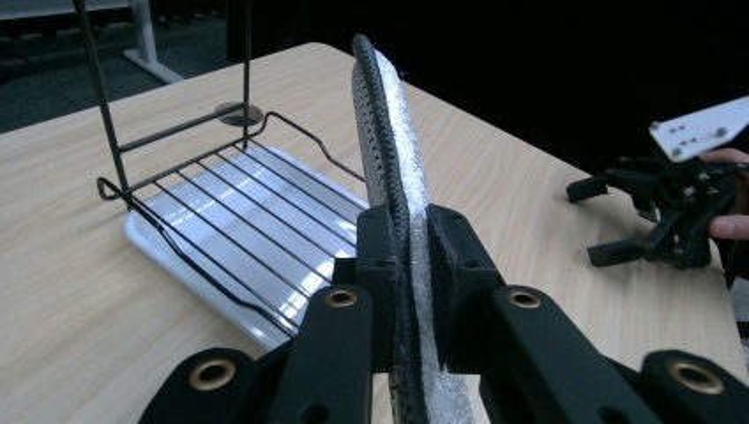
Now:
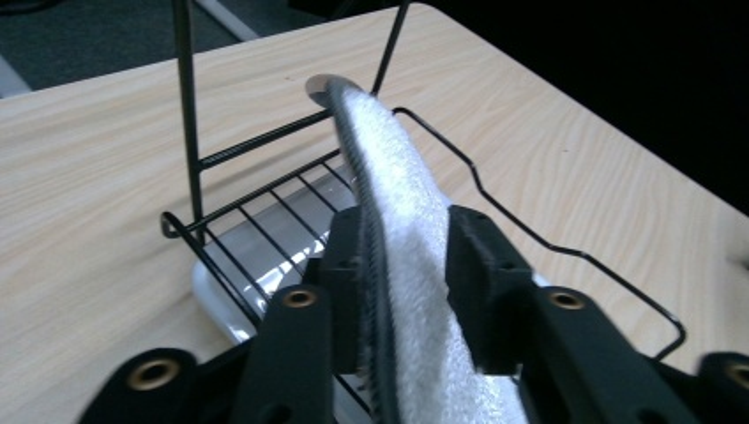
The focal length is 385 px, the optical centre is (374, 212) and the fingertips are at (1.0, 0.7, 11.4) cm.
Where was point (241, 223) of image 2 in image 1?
[158, 193]
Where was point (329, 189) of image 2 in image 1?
[223, 171]
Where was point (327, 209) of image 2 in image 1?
[224, 184]
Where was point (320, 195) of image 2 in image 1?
[215, 172]
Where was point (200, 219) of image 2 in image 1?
[126, 189]
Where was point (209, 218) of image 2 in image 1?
[133, 188]
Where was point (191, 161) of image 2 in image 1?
[113, 146]
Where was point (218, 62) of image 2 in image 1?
[146, 101]
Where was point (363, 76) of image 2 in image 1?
[262, 100]
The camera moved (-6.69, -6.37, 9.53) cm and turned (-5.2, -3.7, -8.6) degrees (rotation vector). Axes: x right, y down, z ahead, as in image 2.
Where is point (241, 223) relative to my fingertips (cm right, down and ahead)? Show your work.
In image 1: (158, 193)
Lens distortion: small
Corrected for the turn = (158, 193) rotated by (5.2, 3.7, 8.6) degrees = (195, 129)
Parallax in y = 129 − 223 = -94 px
Pixels from centre = 129 − 212 = -83 px
Depth = (focal length × move down − pixels from centre × move ahead) ÷ parallax = (385 × (-6.37) − (-83) × 9.53) ÷ (-94) = (-2452.45 − (-790.99)) ÷ (-94) = -1661.46 ÷ (-94) = 17.7 cm
Right of the camera = (x − centre x) × depth ÷ focal length = (241 − 374) × 17.7 ÷ 385 = -6.1 cm
Down from the camera = (y − centre y) × depth ÷ focal length = (223 − 212) × 17.7 ÷ 385 = 0.5 cm
Offset = (right, down, depth) − fingertips = (-6.1, 0.5, 17.7) − (1.0, 0.7, 11.4) = (-7.1, -0.2, 6.3) cm
Between the fingers? no
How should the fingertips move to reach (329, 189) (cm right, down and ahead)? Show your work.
In image 1: (223, 171)
Lens distortion: small
Corrected for the turn = (223, 171) rotated by (5.2, 3.7, 8.6) degrees = (259, 116)
Parallax in y = 116 − 189 = -73 px
Pixels from centre = 116 − 212 = -96 px
Depth = (focal length × move down − pixels from centre × move ahead) ÷ parallax = (385 × (-6.37) − (-96) × 9.53) ÷ (-73) = (-2452.45 − (-914.88)) ÷ (-73) = -1537.57 ÷ (-73) = 21.1 cm
Right of the camera = (x − centre x) × depth ÷ focal length = (329 − 374) × 21.1 ÷ 385 = -2.5 cm
Down from the camera = (y − centre y) × depth ÷ focal length = (189 − 212) × 21.1 ÷ 385 = -1.3 cm
Offset = (right, down, depth) − fingertips = (-2.5, -1.3, 21.1) − (1.0, 0.7, 11.4) = (-3.5, -2.0, 9.7) cm
Between the fingers? no
